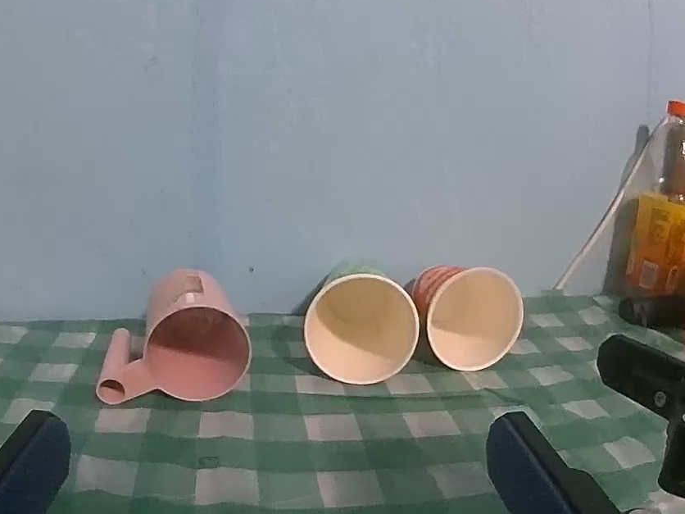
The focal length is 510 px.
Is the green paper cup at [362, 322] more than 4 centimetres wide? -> Yep
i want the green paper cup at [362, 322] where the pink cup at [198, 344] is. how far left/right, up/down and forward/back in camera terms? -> Left by 13.5 centimetres / down by 1.9 centimetres / forward by 0.3 centimetres
